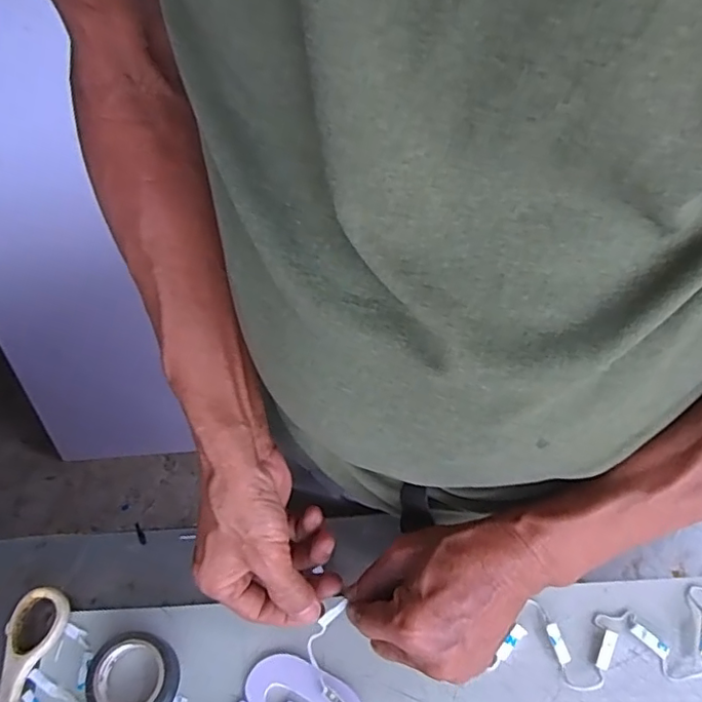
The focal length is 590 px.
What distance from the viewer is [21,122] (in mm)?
977

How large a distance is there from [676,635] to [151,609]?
1.227 ft

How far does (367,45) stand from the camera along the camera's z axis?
191mm

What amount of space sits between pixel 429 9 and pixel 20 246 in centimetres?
105.8

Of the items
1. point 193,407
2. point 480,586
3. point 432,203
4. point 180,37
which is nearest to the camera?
point 432,203

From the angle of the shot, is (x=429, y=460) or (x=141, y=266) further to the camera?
(x=141, y=266)

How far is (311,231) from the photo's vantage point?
0.268m

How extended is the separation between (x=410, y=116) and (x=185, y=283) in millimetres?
198

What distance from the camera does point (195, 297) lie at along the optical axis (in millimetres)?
366

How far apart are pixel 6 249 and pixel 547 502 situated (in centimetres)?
102.7

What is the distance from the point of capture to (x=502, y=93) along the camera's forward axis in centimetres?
19.7

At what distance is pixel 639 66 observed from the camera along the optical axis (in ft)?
0.581

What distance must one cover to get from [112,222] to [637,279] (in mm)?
294

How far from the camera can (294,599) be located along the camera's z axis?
36.3 centimetres

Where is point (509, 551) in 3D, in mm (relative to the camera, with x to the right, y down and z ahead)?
(90, 114, 326)

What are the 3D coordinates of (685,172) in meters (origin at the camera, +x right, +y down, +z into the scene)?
(0.111, -0.058, 0.205)

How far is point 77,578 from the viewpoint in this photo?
1.438 ft

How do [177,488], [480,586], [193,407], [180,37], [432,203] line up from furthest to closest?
1. [177,488]
2. [193,407]
3. [480,586]
4. [180,37]
5. [432,203]

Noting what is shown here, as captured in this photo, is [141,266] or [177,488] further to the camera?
[177,488]

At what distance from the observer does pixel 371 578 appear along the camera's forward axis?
372mm

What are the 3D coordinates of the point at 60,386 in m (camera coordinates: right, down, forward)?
(-0.579, 0.073, 1.178)

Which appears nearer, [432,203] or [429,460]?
[432,203]

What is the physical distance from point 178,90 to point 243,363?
6.46 inches
